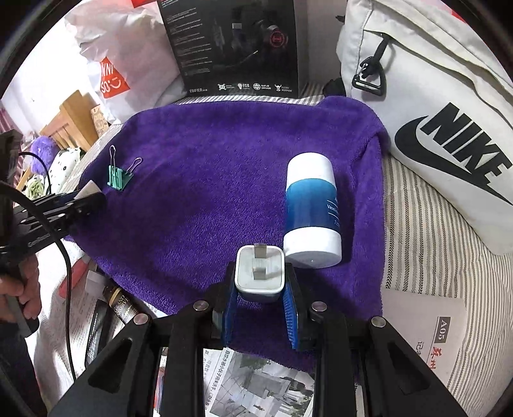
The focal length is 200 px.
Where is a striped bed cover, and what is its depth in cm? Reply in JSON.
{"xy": [426, 237], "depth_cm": 12.8}
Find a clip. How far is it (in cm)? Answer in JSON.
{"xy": [117, 177], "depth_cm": 18.9}
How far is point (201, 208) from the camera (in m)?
0.164
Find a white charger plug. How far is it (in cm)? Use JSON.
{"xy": [259, 268], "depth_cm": 10.2}
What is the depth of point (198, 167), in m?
0.191
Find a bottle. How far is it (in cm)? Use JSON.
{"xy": [311, 208], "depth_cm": 11.1}
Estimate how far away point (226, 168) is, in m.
0.185
